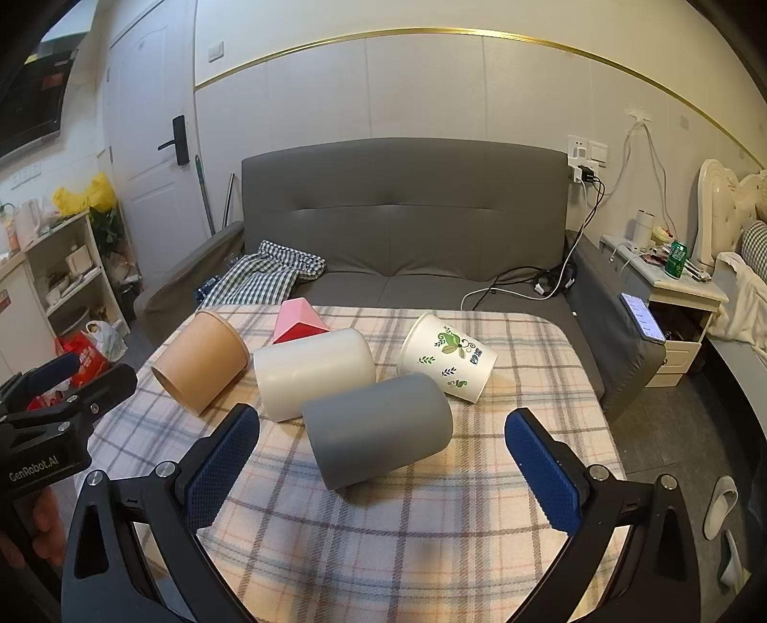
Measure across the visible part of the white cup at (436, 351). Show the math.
Actual size ~ 8.2 cm
Edge pixels: (405, 339), (490, 373)
Apparent size = sqrt((490 - 405)**2 + (373 - 339)**2) = 92 px
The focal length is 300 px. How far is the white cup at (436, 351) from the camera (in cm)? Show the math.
Distance = focal length * actual size / apparent size = 300 * 8.2 / 92 = 26.7 cm
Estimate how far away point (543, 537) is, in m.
0.15
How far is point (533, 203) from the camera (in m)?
0.78
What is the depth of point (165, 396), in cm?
28.4
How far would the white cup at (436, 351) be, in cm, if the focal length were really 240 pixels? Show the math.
Distance = focal length * actual size / apparent size = 240 * 8.2 / 92 = 21.4 cm
